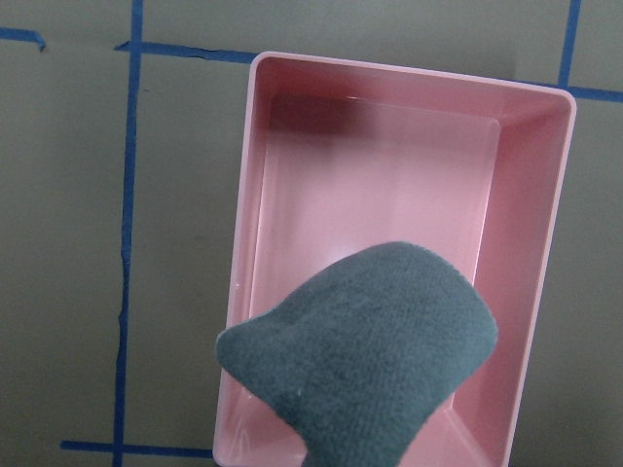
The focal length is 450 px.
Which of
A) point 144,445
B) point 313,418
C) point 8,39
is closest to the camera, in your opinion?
point 313,418

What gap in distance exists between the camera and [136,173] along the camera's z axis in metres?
0.427

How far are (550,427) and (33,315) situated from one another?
21.64 inches

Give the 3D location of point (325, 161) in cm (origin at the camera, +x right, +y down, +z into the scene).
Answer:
(1.2, -6.7, 43.2)

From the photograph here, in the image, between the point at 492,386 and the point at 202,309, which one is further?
the point at 202,309

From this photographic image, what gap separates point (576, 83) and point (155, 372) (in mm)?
506

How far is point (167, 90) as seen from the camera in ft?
1.371

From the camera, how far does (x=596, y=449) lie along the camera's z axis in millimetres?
492

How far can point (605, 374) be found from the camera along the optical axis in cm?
48.1

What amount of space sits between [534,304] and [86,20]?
45.8 centimetres

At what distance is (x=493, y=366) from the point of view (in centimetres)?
40.7

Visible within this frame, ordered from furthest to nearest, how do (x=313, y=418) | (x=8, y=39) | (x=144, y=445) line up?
1. (x=144, y=445)
2. (x=8, y=39)
3. (x=313, y=418)

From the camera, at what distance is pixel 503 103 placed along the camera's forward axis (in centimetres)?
38.3

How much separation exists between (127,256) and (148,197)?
0.061 m

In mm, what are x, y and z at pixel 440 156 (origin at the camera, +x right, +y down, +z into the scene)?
(124, -74, 437)

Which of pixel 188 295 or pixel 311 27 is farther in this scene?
pixel 188 295

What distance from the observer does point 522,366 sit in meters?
0.366

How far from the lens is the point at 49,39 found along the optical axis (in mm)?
407

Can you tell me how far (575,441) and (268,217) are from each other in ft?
1.358

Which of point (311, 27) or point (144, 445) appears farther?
point (144, 445)

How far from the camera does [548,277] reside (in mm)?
463

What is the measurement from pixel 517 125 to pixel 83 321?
45.4cm

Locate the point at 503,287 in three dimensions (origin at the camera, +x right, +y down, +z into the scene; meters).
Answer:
(0.172, 0.050, 0.405)
